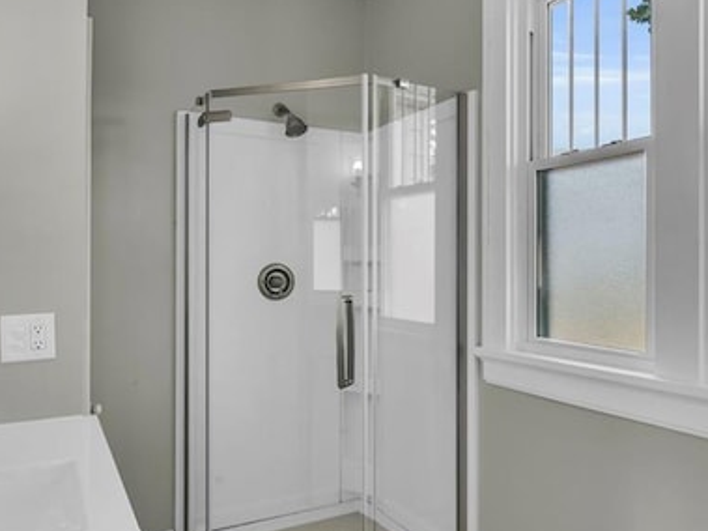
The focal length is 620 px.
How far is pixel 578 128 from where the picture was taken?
199cm

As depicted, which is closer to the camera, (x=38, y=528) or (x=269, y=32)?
(x=38, y=528)

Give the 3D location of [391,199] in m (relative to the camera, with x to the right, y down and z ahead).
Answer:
(0.14, -0.25, 2.32)

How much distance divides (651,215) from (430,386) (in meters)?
1.07

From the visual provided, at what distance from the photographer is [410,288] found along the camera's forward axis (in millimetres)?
2357

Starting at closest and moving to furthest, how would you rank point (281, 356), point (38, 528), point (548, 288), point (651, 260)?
point (38, 528) < point (651, 260) < point (548, 288) < point (281, 356)

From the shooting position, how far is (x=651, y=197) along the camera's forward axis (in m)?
1.69

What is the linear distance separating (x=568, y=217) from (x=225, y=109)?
1422 millimetres

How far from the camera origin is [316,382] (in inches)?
98.1

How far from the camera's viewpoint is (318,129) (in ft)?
7.89

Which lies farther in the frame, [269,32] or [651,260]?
[269,32]

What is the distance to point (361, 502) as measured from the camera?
91.7 inches

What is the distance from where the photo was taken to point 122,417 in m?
2.65

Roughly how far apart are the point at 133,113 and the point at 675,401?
2307mm

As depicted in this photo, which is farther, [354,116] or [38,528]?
[354,116]

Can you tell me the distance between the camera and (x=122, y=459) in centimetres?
266

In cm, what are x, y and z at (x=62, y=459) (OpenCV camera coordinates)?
(-68, 46, 151)

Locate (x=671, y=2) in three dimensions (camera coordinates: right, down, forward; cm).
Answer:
(84, -70, 159)

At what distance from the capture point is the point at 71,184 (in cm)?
187

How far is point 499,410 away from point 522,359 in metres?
0.27

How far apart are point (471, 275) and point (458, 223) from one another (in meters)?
0.21

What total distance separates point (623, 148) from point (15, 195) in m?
1.74

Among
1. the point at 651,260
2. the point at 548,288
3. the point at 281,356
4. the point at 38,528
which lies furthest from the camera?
the point at 281,356
